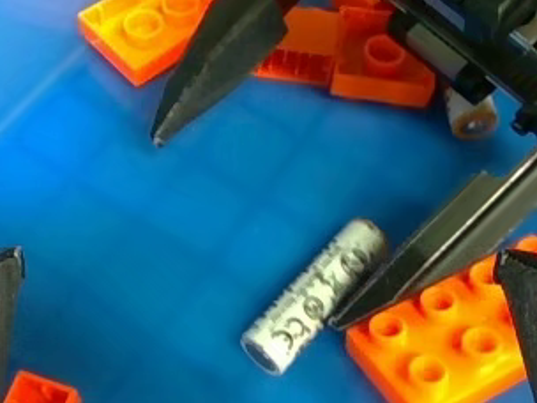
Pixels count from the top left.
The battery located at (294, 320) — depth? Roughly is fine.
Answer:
~0.18 m
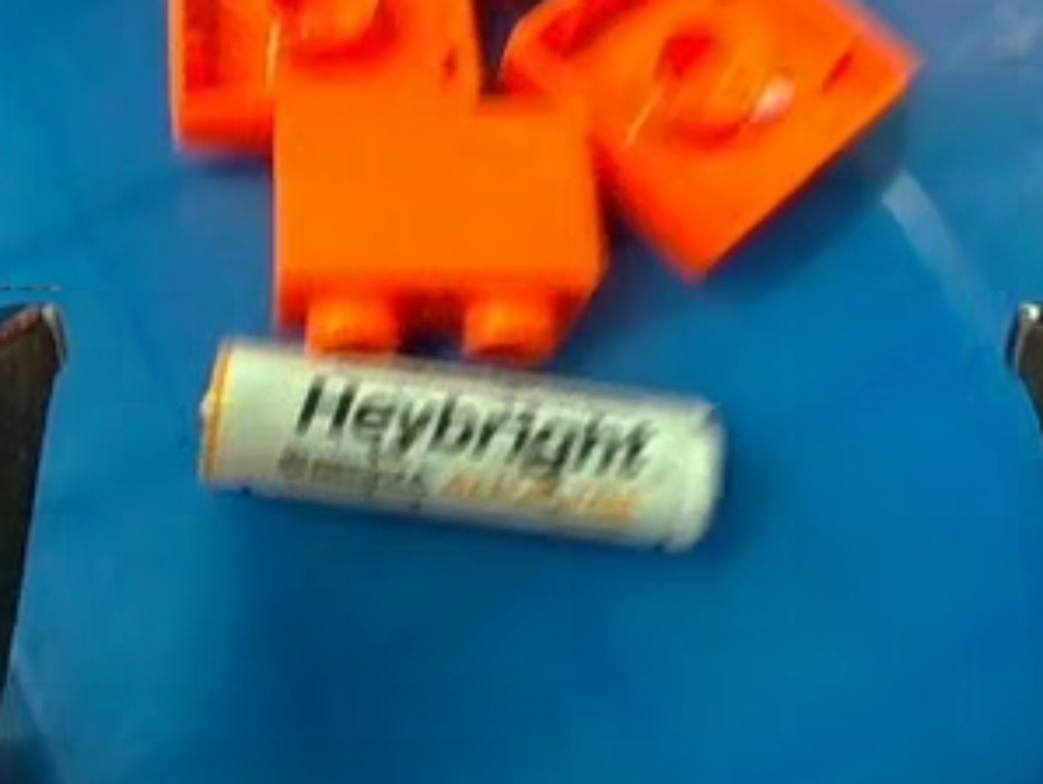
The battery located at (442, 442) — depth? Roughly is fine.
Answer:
~0.13 m
